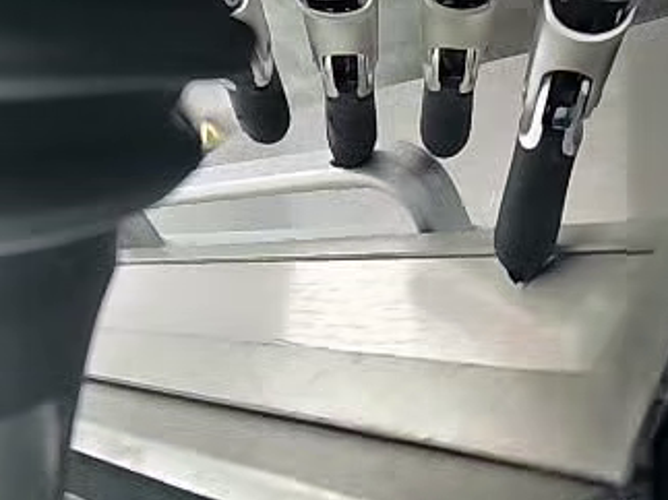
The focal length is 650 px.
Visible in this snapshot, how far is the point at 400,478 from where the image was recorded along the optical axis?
4.23 inches

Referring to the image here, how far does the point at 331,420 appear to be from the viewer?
135 mm

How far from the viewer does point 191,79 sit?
6.0cm

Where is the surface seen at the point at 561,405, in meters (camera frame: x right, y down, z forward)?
(0.037, 0.025, 0.103)

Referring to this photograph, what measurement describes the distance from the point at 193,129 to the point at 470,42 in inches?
4.74

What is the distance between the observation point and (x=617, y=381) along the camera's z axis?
10.2 centimetres

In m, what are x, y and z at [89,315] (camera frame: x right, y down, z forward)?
(-0.024, 0.007, 0.067)

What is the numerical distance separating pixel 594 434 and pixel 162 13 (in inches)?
3.24

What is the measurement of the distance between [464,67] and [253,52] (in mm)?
110

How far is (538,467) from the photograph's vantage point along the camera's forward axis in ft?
0.31

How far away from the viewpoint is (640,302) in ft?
0.38

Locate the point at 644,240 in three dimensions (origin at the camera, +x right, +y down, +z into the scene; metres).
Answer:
(0.066, -0.002, 0.134)

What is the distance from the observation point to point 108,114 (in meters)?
0.05

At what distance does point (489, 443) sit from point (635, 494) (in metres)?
0.02

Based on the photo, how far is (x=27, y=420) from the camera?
79 mm

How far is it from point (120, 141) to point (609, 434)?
0.261 ft

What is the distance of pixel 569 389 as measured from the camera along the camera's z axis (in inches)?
4.14
